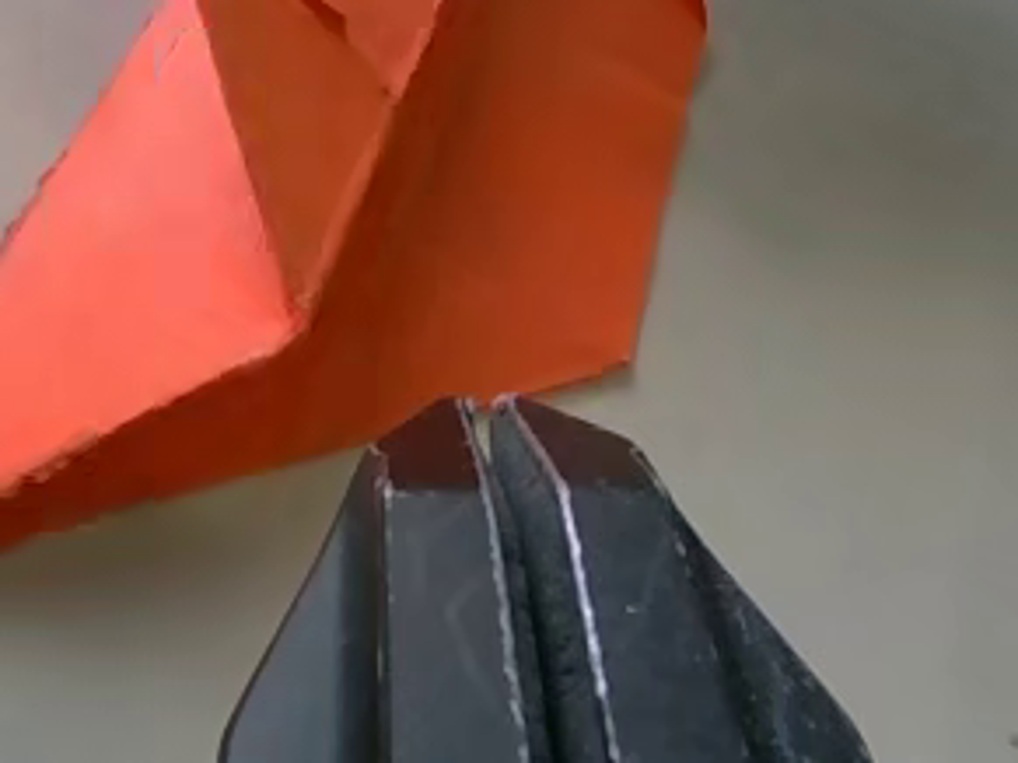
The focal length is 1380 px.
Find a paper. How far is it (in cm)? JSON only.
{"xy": [358, 190], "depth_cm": 15.3}
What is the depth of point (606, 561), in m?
0.071
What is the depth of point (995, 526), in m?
0.193
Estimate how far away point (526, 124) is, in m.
0.196
